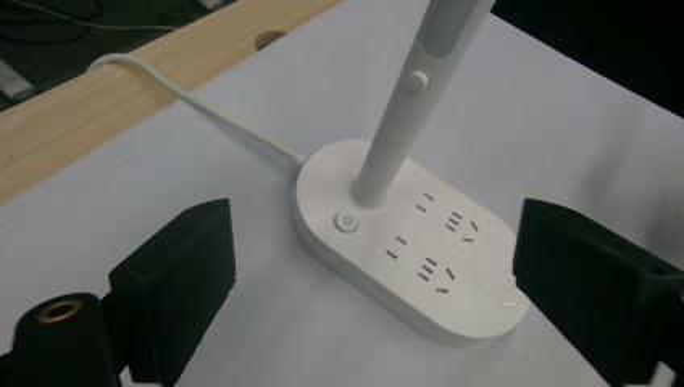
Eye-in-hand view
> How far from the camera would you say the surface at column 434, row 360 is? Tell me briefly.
Its depth is about 22.8 centimetres.
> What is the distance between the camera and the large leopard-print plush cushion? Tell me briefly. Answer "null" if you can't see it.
null
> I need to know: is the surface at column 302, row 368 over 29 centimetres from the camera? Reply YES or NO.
NO
